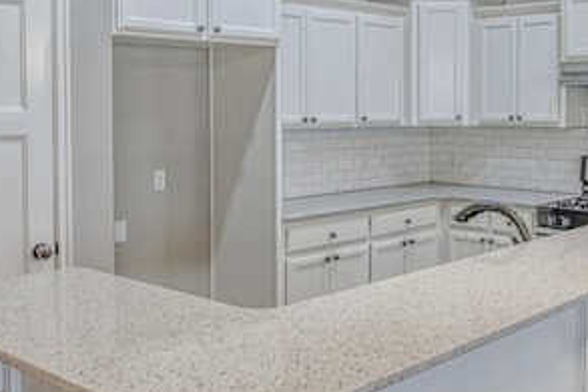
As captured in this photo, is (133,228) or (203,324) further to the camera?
(133,228)

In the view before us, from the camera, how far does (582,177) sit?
204 inches

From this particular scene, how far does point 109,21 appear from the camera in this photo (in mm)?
3560

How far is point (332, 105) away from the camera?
16.5 feet

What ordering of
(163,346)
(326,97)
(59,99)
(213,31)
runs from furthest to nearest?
(326,97) → (213,31) → (59,99) → (163,346)

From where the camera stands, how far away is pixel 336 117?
5067mm

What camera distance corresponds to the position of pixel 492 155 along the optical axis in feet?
18.9

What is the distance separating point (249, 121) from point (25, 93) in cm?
152

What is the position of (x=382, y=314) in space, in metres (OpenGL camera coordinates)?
(0.20, -0.26, -1.79)

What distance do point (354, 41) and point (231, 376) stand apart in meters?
3.94

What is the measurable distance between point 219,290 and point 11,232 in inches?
68.7

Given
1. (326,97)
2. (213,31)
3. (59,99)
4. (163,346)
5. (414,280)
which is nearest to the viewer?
(163,346)

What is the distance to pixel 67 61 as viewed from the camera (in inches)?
136

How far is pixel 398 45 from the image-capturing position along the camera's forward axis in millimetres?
5380

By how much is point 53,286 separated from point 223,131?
271cm

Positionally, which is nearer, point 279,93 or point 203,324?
point 203,324

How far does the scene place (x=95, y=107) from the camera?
11.7 feet

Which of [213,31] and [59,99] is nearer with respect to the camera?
[59,99]

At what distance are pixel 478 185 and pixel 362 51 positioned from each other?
4.80 ft

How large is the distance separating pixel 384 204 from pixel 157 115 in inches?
59.4

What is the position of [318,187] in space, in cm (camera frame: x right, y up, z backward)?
(17, 6, -543)

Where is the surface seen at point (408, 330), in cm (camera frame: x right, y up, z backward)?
(24, -28, -166)

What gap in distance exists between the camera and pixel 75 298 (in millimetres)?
2039
